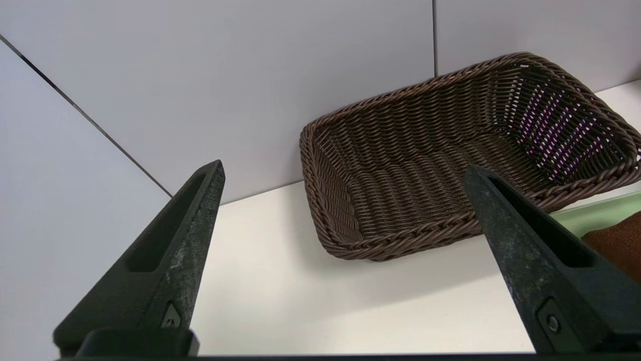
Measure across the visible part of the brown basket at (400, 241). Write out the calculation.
True size ≈ 30.2 cm
Edge pixels: (308, 202), (610, 108)
Apparent size = √((610 - 308)² + (202 - 108)²) = 316 px
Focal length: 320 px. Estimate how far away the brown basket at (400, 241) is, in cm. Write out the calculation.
Depth = focal length × true size / apparent size = 320 × 30.2 / 316 = 30.6 cm
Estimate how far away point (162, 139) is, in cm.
40.9
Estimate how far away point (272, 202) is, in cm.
48.9
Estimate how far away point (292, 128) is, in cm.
42.2
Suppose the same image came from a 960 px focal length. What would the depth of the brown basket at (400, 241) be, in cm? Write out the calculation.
Depth = focal length × true size / apparent size = 960 × 30.2 / 316 = 91.7 cm
